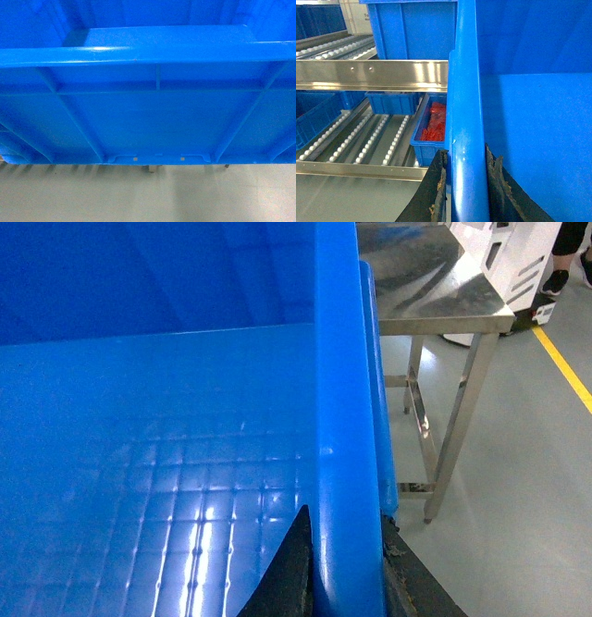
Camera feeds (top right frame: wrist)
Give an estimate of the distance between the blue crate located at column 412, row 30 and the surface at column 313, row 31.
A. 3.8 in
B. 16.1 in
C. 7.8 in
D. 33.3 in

D

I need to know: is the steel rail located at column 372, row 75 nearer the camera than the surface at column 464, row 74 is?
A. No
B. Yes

A

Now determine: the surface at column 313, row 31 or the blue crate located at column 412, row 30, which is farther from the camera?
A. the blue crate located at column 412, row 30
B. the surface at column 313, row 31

B

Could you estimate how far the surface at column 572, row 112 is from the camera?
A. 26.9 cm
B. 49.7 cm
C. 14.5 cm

A

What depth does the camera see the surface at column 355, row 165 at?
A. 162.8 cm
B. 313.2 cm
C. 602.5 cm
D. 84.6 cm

D

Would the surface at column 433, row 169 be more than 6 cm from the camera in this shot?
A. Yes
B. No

A

